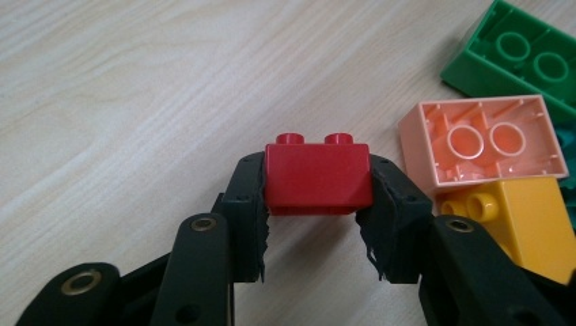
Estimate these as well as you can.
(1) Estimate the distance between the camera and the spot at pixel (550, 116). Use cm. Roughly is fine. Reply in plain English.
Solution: Somewhere near 11 centimetres.
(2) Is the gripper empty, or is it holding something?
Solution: The gripper is holding a red toy brick between its fingers.
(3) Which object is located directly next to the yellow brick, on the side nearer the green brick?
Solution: The peach brick is directly next to the yellow brick on that side.
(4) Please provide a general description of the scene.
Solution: A black two-fingered gripper is positioned above a pale, wood-grained surface with a red toy brick between its fingers. Several other toy bricks, in colours including green, peach and yellow, are gathered on the right side of the view. The left side of the surface is largely empty.
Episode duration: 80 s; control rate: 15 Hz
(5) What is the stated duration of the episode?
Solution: 80 s
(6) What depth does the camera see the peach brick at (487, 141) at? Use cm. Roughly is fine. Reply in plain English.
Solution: Approximately 11 centimetres.
